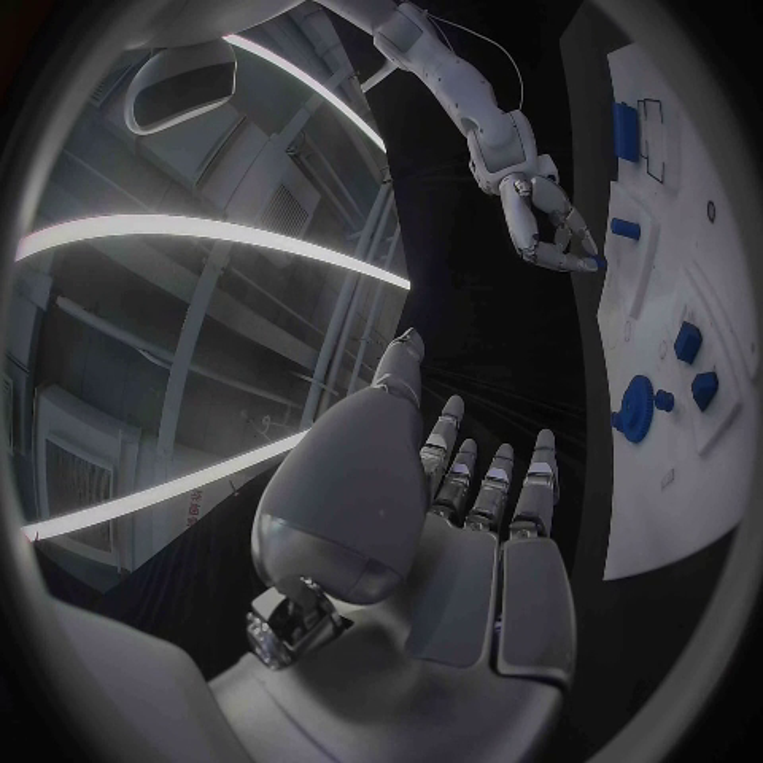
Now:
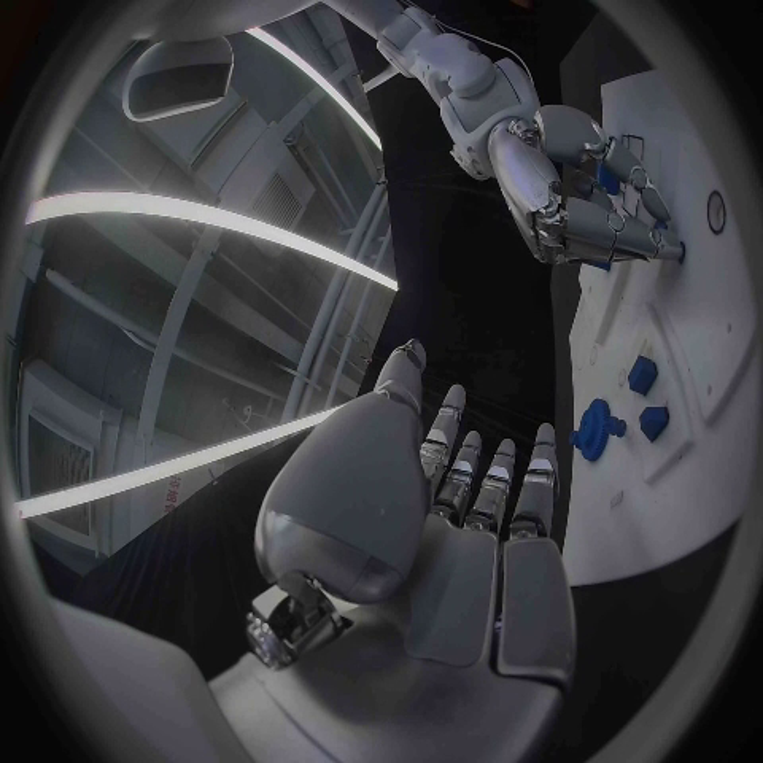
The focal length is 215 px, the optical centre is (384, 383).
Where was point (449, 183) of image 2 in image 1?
[455, 174]
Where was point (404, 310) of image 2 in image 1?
[417, 308]
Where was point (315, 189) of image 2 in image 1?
[320, 196]
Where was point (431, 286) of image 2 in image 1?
[444, 281]
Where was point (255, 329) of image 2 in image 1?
[269, 340]
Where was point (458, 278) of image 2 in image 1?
[471, 270]
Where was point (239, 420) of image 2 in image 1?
[258, 430]
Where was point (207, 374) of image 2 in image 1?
[224, 387]
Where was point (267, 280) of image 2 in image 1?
[279, 290]
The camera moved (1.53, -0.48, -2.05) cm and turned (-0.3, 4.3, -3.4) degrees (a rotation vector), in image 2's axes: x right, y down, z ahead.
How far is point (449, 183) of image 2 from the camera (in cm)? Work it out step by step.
In image 1: (455, 174)
Lens distortion: too large to triangulate
Depth by eye: about 102.5 cm
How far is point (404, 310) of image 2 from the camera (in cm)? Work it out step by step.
In image 1: (417, 308)
Lens distortion: too large to triangulate
Depth by eye: about 170.7 cm
